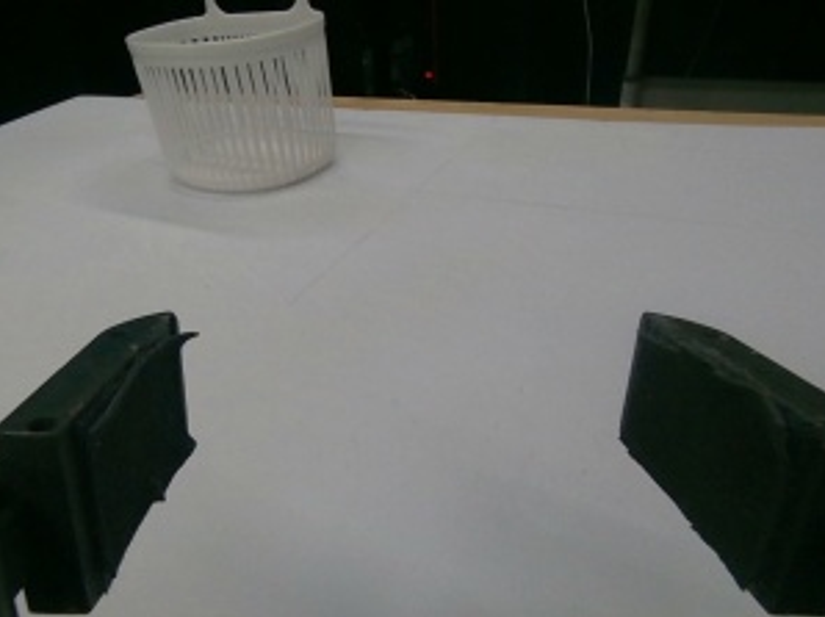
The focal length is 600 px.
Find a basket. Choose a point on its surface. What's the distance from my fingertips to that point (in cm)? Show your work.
Where the fingertips would meet: at (403, 377), depth ≈ 11.2 cm
Basket: at (233, 67), depth ≈ 34.4 cm
Ahead = object depth - fingertip depth = 34.4 - 11.2 = 23.2 cm
Right of the fingertips ≈ -7.8 cm
Down from the fingertips ≈ -16.1 cm
Straight-line distance = √(ahead² + right² + down²) = √(23.2² + (-7.8)² + (-16.1)²) = 29.3 cm
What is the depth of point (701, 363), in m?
0.083
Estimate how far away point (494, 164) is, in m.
0.391
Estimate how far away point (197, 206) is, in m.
0.389
